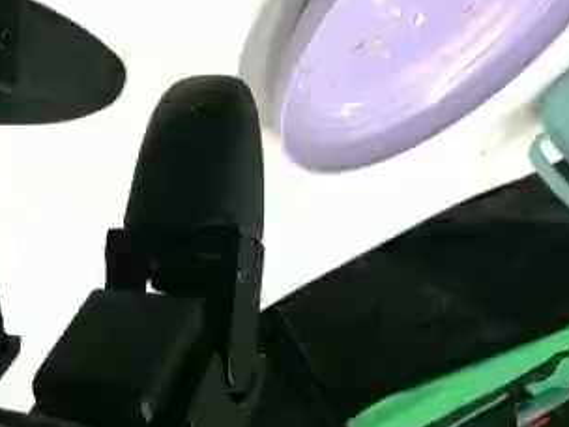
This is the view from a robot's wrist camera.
The camera is separated from pixel (x=306, y=362) by 34 in.
In this image, pixel (x=446, y=384) is behind pixel (x=345, y=75) by roughly 21 in.
The distance separating pixel (x=306, y=362) and pixel (x=481, y=375) is roughly 10 in.
